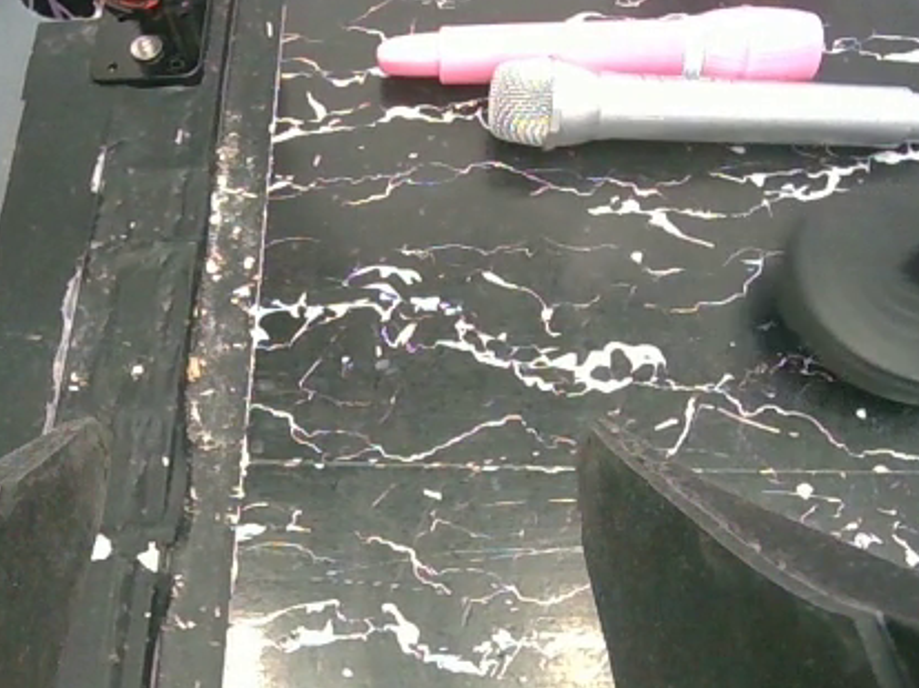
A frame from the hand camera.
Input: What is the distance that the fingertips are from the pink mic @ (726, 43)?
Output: 0.407 metres.
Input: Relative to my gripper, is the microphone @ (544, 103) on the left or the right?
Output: Right.
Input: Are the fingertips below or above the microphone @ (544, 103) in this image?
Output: Below.
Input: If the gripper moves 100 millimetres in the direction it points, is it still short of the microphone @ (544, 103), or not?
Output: Yes.
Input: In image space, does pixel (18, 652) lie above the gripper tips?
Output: No.
